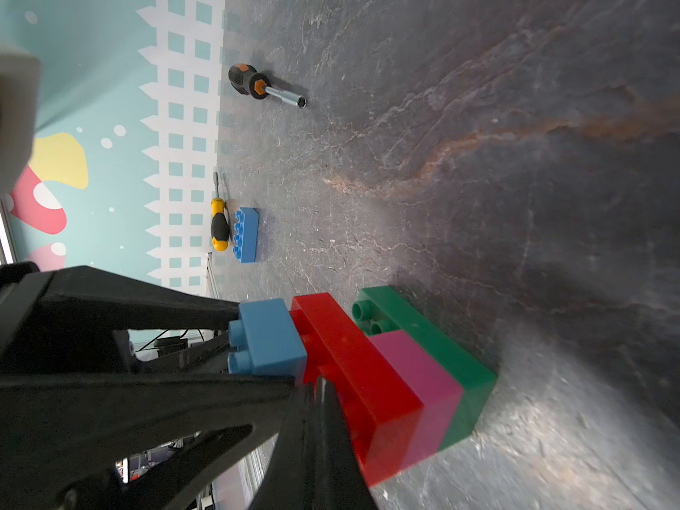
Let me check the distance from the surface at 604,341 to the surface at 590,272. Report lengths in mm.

18 millimetres

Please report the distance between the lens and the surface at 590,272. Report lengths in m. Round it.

I'd say 0.09 metres.

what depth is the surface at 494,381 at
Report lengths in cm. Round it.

It's 12 centimetres away.

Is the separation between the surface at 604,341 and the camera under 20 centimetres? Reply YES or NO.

YES

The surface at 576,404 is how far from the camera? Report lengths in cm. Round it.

10 centimetres or so.

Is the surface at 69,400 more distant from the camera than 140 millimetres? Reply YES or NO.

NO

